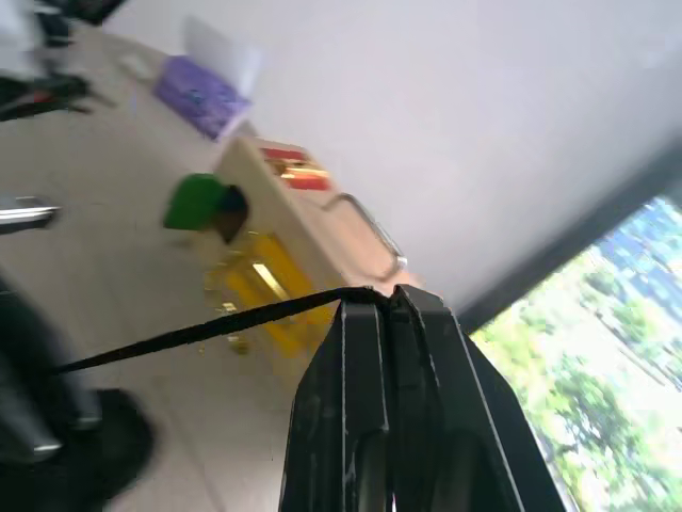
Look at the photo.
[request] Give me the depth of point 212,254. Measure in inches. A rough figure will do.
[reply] 17
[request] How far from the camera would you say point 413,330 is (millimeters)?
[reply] 75
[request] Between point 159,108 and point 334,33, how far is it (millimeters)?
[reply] 379
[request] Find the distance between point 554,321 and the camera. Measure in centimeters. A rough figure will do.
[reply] 109
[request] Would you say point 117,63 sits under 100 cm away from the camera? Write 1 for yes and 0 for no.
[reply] 1
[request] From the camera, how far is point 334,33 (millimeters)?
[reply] 806
